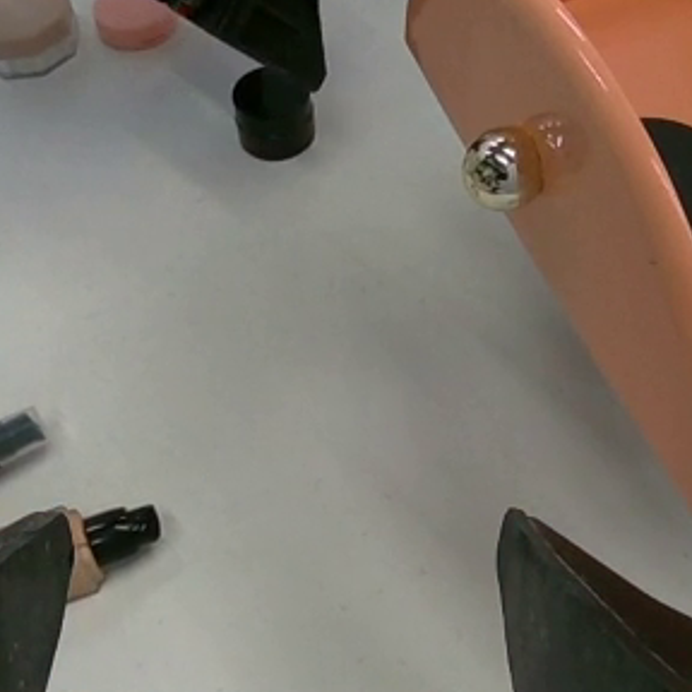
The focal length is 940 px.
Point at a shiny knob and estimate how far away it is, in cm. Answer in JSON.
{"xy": [500, 166], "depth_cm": 25.3}
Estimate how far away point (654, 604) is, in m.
0.106
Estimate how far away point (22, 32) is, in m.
0.584
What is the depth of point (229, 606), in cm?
41.1
